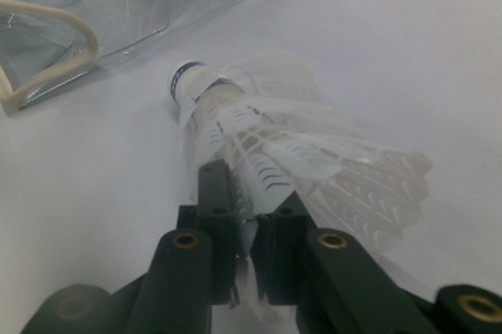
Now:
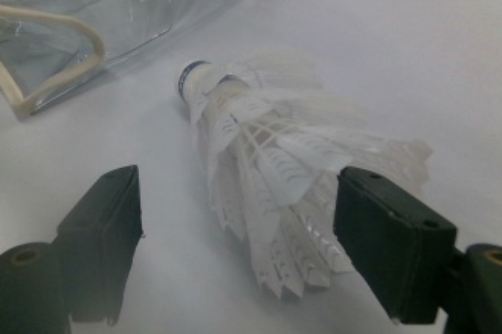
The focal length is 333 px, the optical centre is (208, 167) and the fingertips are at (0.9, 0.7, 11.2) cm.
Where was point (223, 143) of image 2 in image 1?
[210, 151]
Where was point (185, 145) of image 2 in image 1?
[174, 149]
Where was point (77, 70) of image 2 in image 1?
[68, 66]
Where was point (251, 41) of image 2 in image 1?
[251, 43]
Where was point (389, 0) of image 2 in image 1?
[395, 2]
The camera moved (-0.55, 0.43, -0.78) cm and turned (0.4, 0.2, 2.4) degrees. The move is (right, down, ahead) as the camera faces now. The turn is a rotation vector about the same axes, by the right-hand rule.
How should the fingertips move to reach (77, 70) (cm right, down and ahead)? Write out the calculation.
Same point in image 1: (68, 66)
Lens distortion: small
Corrected for the turn = (68, 66) rotated by (-0.4, -0.2, -2.4) degrees = (63, 74)
Disparity in x = 63 - 77 = -14 px
Pixels from centre = 63 - 208 = -145 px
Depth = (focal length * move right - pixels from centre * move ahead) / disparity = (333 * (-0.55) - (-145) * (-0.78)) / (-14) = (-183.15 - 113.1) / (-14) = -296.25 / (-14) = 21.2 cm
Right of the camera = (x - centre x) * depth / focal length = (77 - 208) * 21.2 / 333 = -8.3 cm
Down from the camera = (y - centre y) * depth / focal length = (70 - 167) * 21.2 / 333 = -6.2 cm
From the fingertips = (right, down, depth) - fingertips = (-8.3, -6.2, 21.2) - (0.9, 0.7, 11.2) = (-9.2, -6.9, 10.0) cm
Between the fingers? no
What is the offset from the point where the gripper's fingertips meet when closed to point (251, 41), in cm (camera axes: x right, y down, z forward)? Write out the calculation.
Same point in image 1: (251, 43)
Lens distortion: small
Corrected for the turn = (251, 43) rotated by (-0.4, -0.2, -2.4) degrees = (245, 44)
Disparity in x = 245 - 251 = -6 px, too small to triangulate
Depth by eye: about 22.0 cm
Right of the camera = (x - centre x) * depth / focal length = (251 - 208) * 22.0 / 333 = 2.8 cm
Down from the camera = (y - centre y) * depth / focal length = (41 - 167) * 22.0 / 333 = -8.3 cm
From the fingertips = (right, down, depth) - fingertips = (2.8, -8.3, 22.0) - (0.9, 0.7, 11.2) = (1.9, -9.0, 10.8) cm
Between the fingers? no
